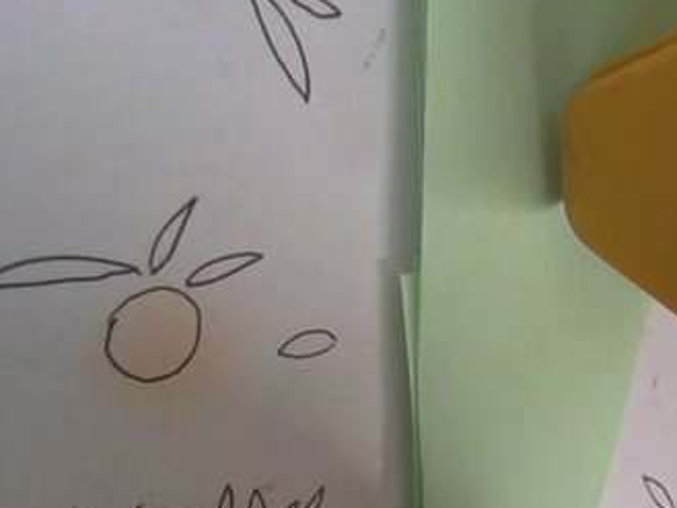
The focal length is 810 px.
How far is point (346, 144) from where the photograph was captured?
0.079 metres

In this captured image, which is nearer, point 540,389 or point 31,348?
point 31,348

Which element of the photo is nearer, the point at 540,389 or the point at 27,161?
the point at 27,161

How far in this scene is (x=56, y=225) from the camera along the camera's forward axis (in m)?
0.067

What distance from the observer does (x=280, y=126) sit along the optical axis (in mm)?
76

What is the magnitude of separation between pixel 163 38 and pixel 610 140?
42 millimetres

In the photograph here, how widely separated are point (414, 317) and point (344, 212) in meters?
0.014

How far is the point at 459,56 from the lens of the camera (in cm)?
8.3

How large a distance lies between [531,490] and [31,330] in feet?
0.191

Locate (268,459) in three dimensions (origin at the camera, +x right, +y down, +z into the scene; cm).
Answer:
(-0.7, 2.0, 7.8)

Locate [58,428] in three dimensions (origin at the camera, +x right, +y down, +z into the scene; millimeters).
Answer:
(-23, 14, 68)

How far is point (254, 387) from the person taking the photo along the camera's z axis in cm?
7.6

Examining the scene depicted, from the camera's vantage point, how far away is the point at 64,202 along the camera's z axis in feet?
0.222

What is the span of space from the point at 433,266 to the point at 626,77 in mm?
26

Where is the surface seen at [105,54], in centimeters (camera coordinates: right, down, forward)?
(-1.8, -1.5, 6.8)

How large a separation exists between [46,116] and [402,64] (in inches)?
1.31

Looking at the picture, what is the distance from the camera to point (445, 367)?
86 millimetres

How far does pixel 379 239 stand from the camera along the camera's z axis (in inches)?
3.22

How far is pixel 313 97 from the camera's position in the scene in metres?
0.077

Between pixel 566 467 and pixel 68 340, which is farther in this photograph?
pixel 566 467
